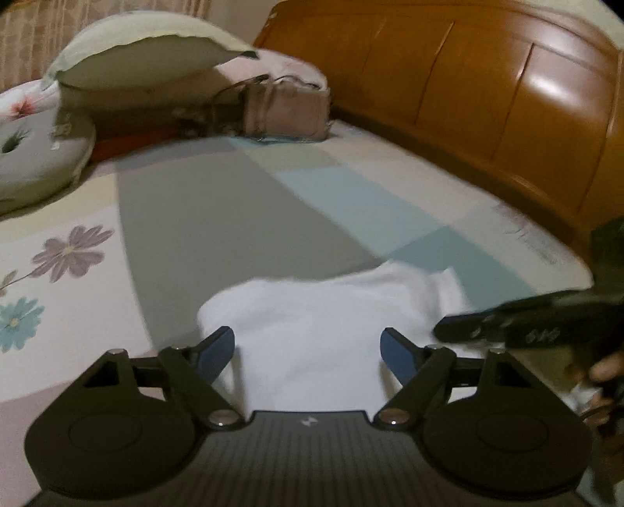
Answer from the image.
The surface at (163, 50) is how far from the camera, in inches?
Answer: 15in.
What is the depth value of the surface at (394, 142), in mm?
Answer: 777mm.
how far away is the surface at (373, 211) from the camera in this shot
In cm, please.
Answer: 40cm.
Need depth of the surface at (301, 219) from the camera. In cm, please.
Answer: 35cm.
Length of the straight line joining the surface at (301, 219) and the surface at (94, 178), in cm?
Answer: 36cm.
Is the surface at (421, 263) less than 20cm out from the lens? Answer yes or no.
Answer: No.
